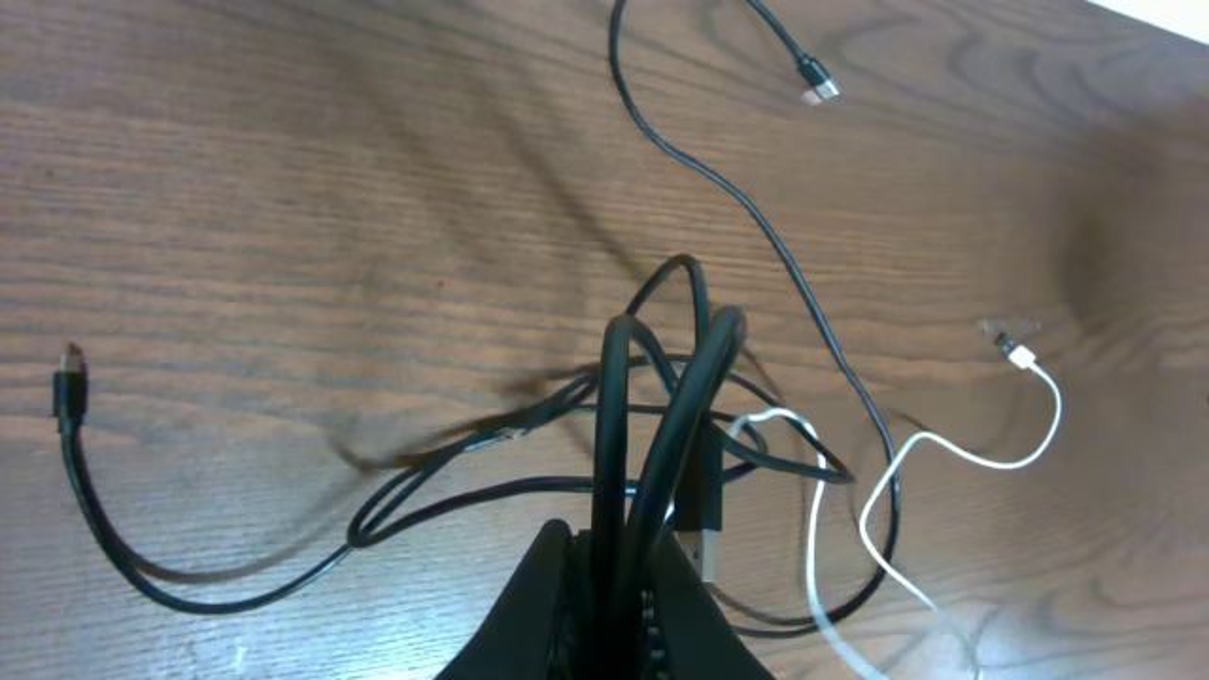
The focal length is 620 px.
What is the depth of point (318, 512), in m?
0.288
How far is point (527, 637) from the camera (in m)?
0.062
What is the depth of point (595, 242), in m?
0.354
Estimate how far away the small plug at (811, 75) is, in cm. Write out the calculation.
Physical size ≈ 3.5 cm
Endpoints: (801, 55), (824, 101)
Size in the image = √((824 − 801)² + (101 − 55)²) = 51 px
Depth = focal length × physical size ÷ size in the image = 620 × 3.5 ÷ 51 = 42.5 cm
